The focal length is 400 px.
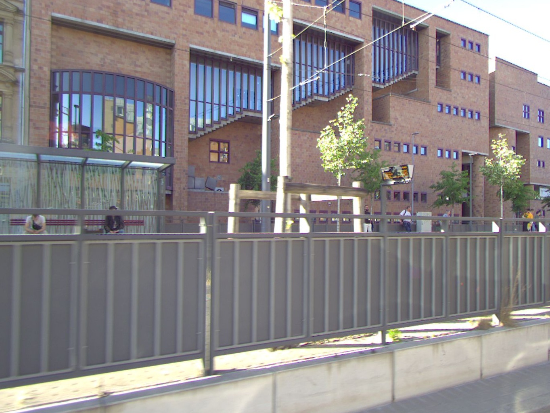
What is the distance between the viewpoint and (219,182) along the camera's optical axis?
1279 inches

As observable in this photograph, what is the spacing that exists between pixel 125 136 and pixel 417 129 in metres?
26.9

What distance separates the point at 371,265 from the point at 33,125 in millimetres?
25380

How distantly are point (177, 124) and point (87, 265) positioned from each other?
18478 mm

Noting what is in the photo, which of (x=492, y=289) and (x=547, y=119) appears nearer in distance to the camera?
(x=492, y=289)

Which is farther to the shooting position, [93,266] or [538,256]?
[93,266]

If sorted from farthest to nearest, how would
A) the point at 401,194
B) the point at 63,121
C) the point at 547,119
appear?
1. the point at 547,119
2. the point at 401,194
3. the point at 63,121

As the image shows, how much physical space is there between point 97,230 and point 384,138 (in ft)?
97.5

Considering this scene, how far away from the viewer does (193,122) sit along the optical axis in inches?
1255

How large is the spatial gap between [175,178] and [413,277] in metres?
25.2

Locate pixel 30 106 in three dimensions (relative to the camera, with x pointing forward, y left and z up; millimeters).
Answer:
(23012, 14176, 5547)

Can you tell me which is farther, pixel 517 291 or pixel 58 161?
pixel 58 161

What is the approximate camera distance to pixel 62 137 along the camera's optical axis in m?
27.2

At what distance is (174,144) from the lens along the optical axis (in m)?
27.1

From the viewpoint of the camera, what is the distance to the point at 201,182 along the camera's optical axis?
2899cm

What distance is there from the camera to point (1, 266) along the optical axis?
9419 millimetres

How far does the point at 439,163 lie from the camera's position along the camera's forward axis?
40264 mm

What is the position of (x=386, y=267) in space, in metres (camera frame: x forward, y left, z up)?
(3.12, -0.87, -0.46)

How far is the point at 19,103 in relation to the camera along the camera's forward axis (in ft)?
74.4

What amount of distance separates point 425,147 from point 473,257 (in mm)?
38567

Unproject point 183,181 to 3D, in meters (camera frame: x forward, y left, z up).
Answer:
(27.28, 6.28, 1.65)

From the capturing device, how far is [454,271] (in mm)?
3487

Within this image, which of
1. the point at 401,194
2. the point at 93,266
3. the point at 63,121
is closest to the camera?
the point at 93,266
